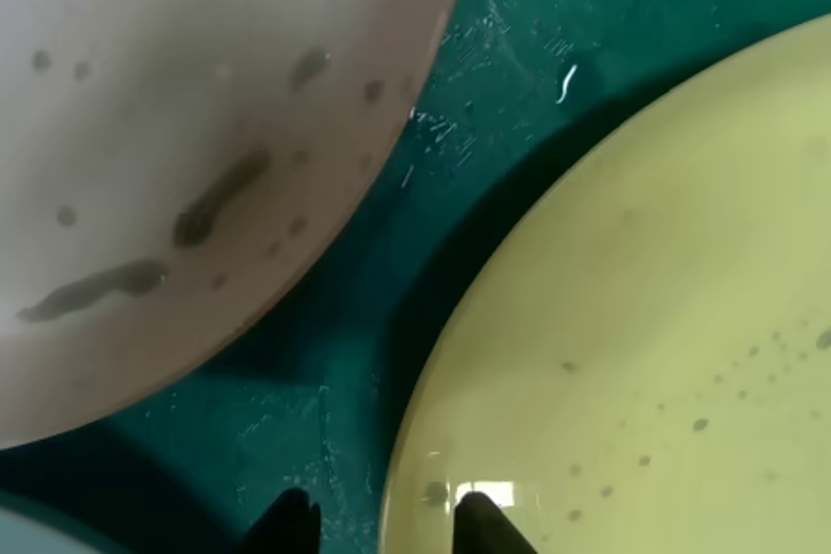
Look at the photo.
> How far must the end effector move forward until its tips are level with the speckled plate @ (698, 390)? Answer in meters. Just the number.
0.033
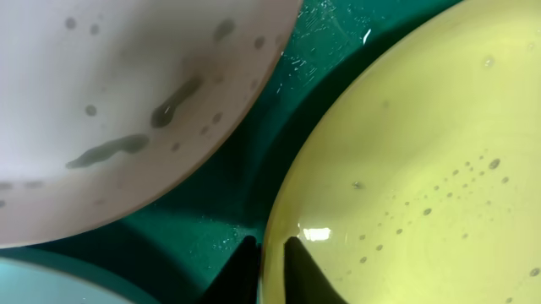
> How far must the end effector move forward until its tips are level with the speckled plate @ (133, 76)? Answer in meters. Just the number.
0.013
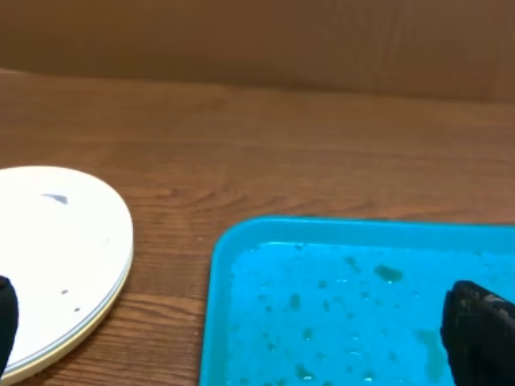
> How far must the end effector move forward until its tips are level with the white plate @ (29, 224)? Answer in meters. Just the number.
0.202
